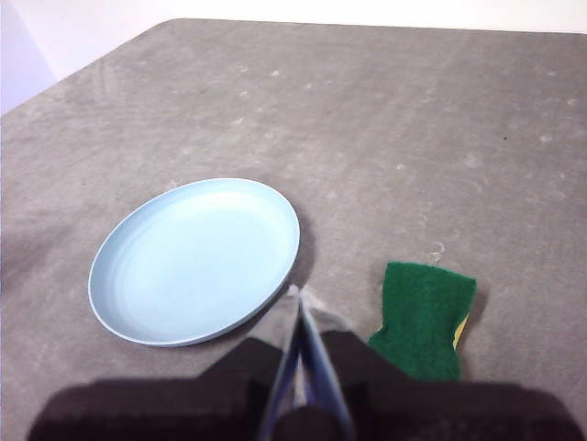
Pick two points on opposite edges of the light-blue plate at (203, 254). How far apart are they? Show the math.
Real span ~ 19.8 cm
Opposite edges: (94, 313), (294, 212)
Span in pixels = sqrt((294 - 94)**2 + (313 - 212)**2) = 224 px
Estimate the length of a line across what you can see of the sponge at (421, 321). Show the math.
Real span ~ 5.6 cm
Opposite edges: (383, 314), (461, 329)
Span in pixels = sqrt((461 - 383)**2 + (329 - 314)**2) = 79 px
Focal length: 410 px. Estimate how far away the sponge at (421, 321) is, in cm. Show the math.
Distance = focal length * real span / span in pixels = 410 * 5.6 / 79 = 29.1 cm
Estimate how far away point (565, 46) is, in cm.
59.3
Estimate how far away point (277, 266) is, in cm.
38.2
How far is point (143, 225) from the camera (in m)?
0.45
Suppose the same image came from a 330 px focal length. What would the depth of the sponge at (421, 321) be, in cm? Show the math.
Distance = focal length * real span / span in pixels = 330 * 5.6 / 79 = 23.4 cm
